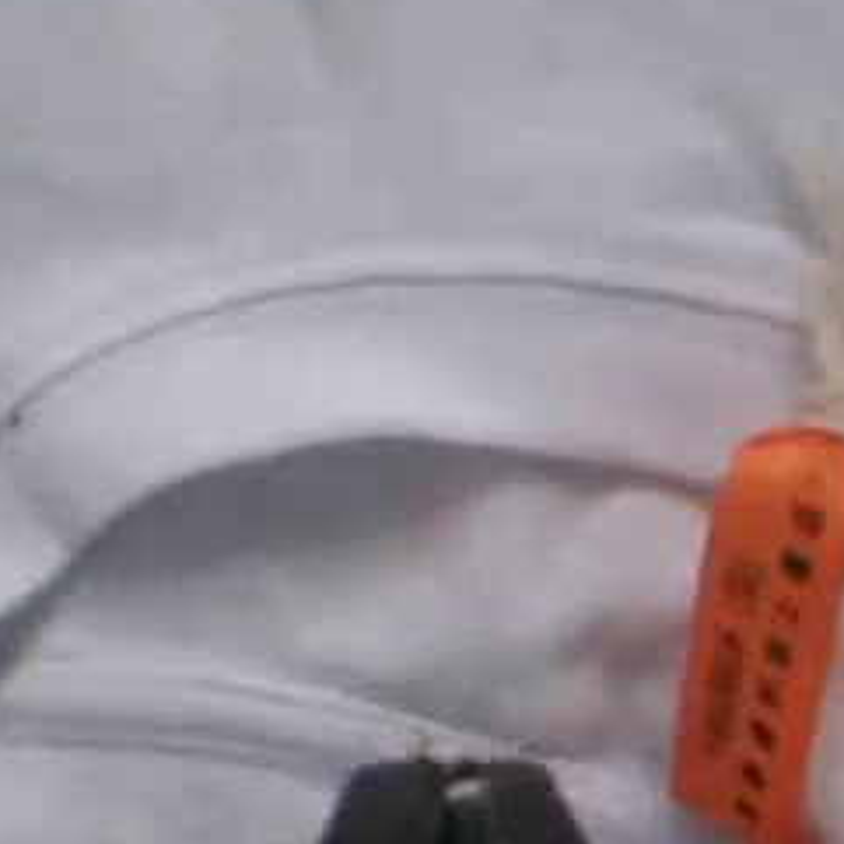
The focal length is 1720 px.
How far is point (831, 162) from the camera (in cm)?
17.1
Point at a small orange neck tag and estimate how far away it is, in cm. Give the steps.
Pixel: (789, 509)
Edges: (690, 632), (836, 652)
Size in pixels = √((836 - 690)² + (652 - 632)²) = 147 px
Actual size ≈ 1.4 cm
Distance = focal length · actual size / size in pixels = 1720 · 1.4 / 147 = 16.4 cm
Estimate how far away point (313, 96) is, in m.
0.188
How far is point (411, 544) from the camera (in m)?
0.193
